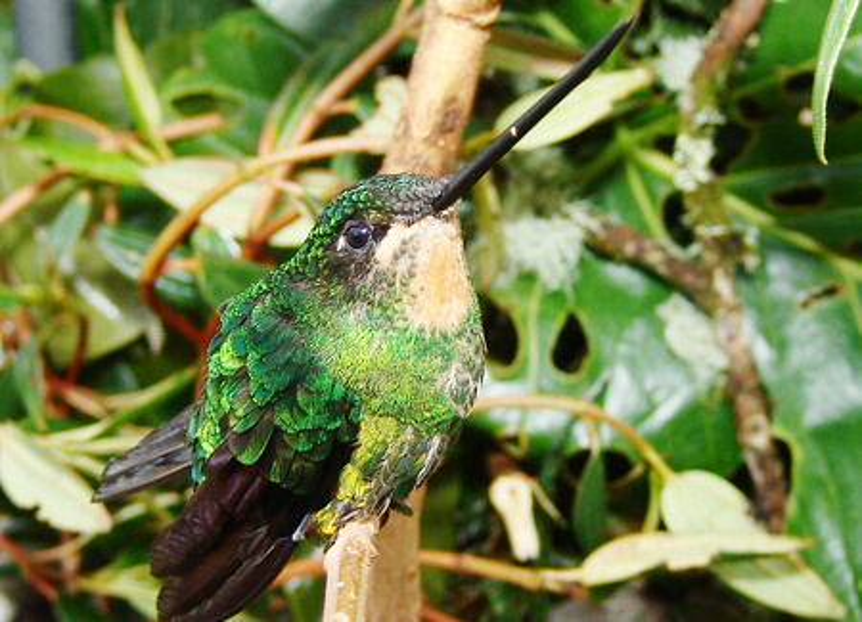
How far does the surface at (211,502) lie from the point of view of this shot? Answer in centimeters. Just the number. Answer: 15.6
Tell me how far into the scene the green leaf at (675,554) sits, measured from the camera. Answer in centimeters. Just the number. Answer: 18.4
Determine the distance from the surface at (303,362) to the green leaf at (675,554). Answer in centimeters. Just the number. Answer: 6.4
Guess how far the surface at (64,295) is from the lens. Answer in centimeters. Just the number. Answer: 23.5
